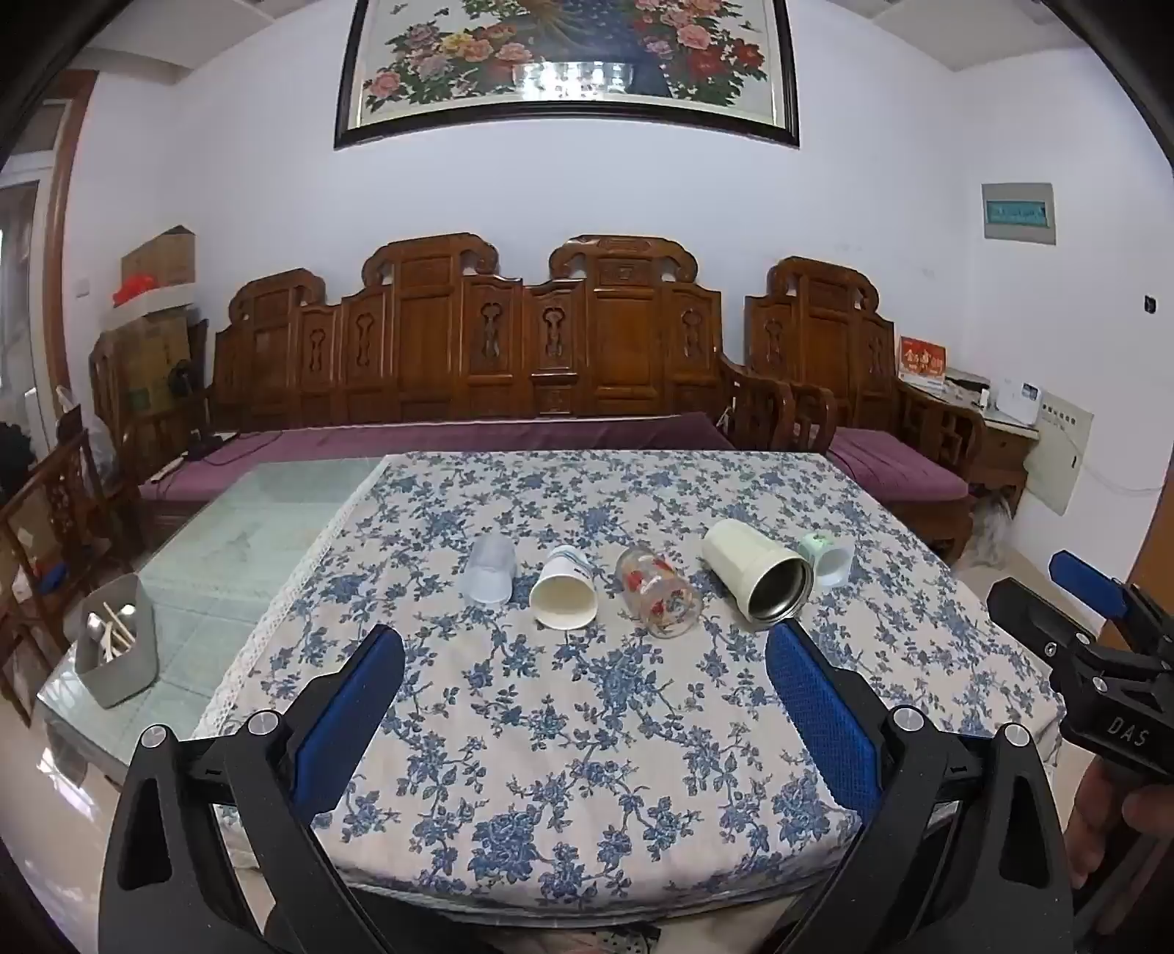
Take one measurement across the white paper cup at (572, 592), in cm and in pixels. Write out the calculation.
Real size ≈ 6.8 cm
Opposite edges: (539, 576), (597, 605)
Size in pixels = √((597 − 539)² + (605 − 576)²) = 65 px
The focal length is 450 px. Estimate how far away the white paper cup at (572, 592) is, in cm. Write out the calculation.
Distance = focal length × real size / size in pixels = 450 × 6.8 / 65 = 47.1 cm
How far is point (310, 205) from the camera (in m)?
1.27
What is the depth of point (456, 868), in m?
0.23
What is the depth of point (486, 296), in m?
1.45
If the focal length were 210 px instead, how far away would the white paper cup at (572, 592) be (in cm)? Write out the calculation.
Distance = focal length × real size / size in pixels = 210 × 6.8 / 65 = 22.0 cm
